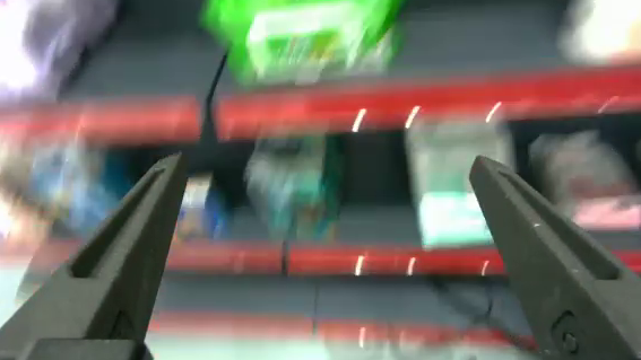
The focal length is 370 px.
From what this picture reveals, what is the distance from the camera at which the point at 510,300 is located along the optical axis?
0.991 meters

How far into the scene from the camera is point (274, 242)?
30.20 inches

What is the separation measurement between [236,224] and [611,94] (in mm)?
653

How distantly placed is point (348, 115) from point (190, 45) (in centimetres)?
27.3

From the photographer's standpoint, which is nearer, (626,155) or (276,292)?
(626,155)

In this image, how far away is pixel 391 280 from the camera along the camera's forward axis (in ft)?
3.458

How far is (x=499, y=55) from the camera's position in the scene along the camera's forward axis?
1.394ft

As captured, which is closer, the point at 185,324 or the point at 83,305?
the point at 83,305

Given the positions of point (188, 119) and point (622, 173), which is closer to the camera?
point (188, 119)

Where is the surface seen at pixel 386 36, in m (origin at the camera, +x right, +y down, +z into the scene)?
(0.072, -0.156, 0.412)

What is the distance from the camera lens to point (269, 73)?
44.1cm

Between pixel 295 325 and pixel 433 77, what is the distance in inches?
30.74

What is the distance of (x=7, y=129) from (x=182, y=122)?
0.898ft

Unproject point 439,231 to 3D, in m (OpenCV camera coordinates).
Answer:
(0.220, 0.096, 0.701)

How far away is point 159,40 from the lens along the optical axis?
565 millimetres

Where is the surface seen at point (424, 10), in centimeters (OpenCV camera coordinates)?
(14.0, -22.8, 51.0)

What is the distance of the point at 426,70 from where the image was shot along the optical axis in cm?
42.6

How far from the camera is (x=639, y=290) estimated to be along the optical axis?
76mm

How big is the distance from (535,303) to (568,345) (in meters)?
0.012

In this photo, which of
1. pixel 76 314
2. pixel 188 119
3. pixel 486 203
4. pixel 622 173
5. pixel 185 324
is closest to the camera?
pixel 76 314

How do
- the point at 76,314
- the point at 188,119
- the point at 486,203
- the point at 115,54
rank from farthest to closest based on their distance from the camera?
1. the point at 115,54
2. the point at 188,119
3. the point at 486,203
4. the point at 76,314

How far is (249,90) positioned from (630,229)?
2.329 ft

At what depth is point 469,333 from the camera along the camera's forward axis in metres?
0.969
